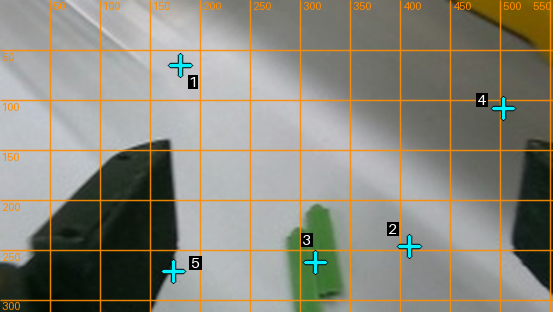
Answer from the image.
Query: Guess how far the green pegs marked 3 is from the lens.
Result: 0.135 meters
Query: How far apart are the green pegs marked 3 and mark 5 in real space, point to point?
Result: 0.040 meters
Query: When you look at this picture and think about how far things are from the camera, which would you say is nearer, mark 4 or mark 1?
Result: mark 4
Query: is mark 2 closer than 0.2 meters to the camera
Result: yes
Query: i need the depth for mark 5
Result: 0.142 meters
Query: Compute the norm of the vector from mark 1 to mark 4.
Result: 0.110 meters
